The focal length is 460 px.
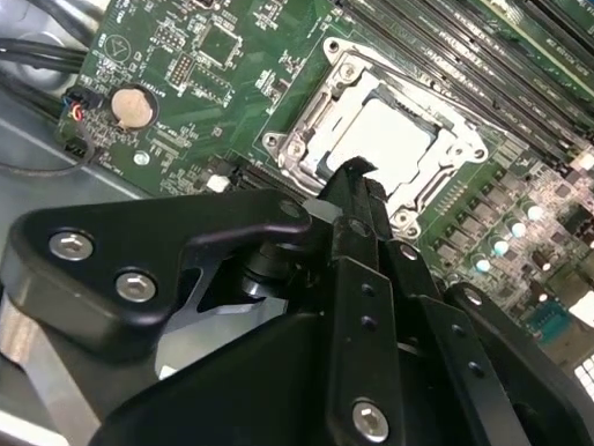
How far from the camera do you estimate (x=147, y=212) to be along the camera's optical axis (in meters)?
0.09

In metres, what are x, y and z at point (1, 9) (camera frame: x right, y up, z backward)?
(-0.149, 0.108, -0.237)

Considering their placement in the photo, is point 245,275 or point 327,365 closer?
point 327,365

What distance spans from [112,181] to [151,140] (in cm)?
3.2

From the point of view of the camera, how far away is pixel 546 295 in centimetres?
26.6

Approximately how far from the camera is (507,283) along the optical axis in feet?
0.90

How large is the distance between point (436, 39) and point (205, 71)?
0.11 metres

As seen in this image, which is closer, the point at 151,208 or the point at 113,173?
the point at 151,208

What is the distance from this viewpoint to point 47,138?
0.809 ft

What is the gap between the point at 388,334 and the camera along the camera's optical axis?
0.08m

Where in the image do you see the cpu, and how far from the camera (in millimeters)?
(388,136), 230 millimeters

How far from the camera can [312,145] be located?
0.23 m

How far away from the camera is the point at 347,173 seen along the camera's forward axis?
0.16 meters

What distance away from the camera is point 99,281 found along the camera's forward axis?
71 mm

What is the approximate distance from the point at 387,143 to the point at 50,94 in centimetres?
18.5

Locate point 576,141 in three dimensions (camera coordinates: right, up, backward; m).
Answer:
(0.143, 0.042, -0.225)

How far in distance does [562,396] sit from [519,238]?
0.19 metres

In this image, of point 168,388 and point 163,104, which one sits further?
point 163,104
